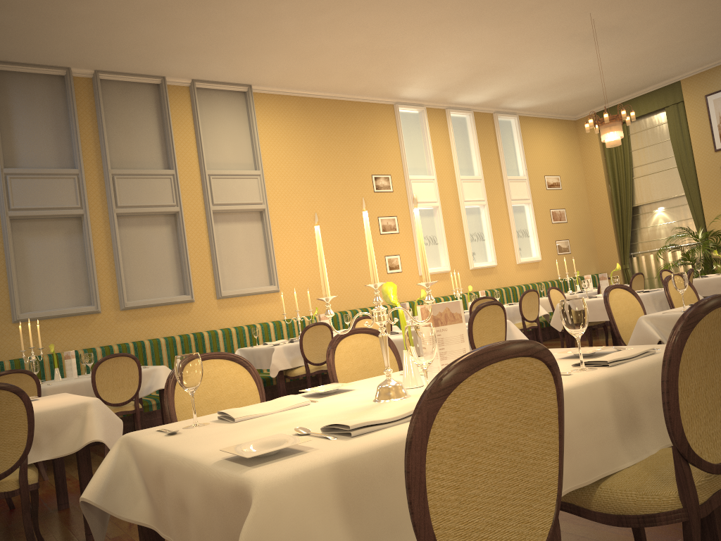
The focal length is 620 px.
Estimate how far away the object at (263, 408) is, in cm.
206.0
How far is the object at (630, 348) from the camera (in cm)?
226.5
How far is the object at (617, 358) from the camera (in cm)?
209.6
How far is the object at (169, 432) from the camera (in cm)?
193.2
